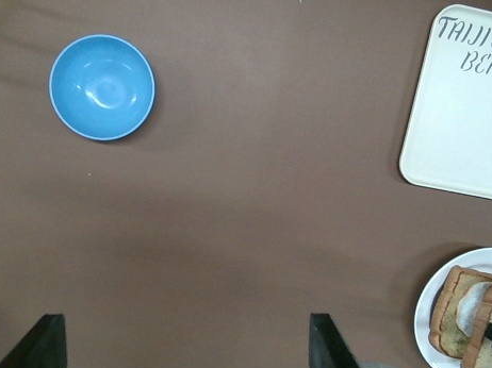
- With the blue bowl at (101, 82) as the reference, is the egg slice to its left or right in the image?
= right
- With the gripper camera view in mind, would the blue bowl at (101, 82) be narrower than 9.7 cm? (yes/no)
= no
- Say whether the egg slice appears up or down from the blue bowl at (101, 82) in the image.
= down
